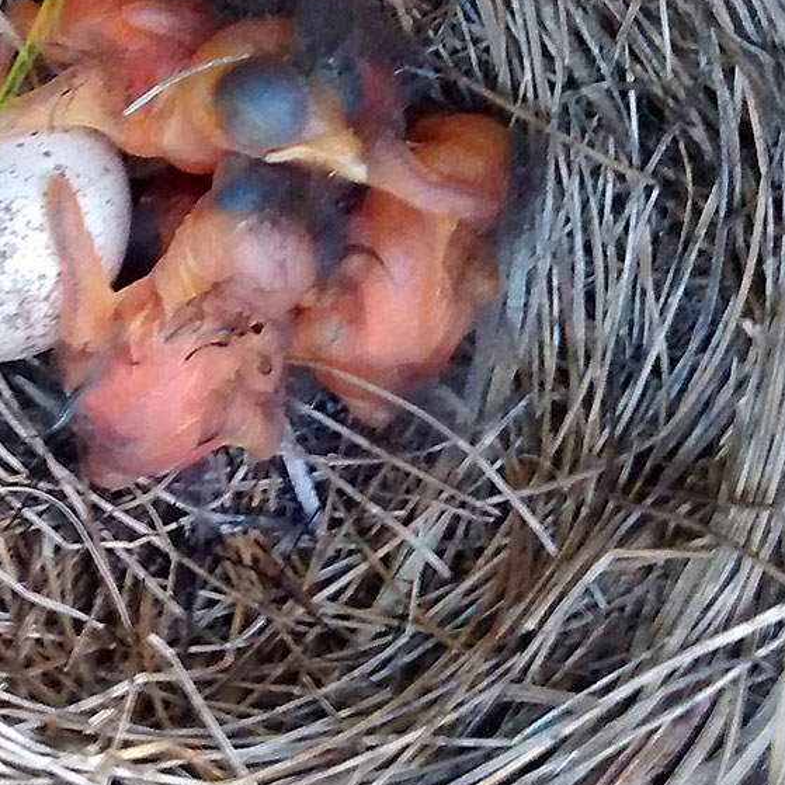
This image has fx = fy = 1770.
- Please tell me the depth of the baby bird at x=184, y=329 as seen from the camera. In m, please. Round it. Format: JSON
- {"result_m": 0.13}
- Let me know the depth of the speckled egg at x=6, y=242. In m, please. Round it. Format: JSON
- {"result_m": 0.13}
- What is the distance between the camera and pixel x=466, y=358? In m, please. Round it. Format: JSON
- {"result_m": 0.14}
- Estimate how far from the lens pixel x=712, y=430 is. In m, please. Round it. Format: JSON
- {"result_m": 0.13}
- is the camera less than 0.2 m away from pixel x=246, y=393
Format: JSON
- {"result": true}
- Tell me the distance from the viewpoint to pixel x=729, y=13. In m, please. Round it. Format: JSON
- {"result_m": 0.12}
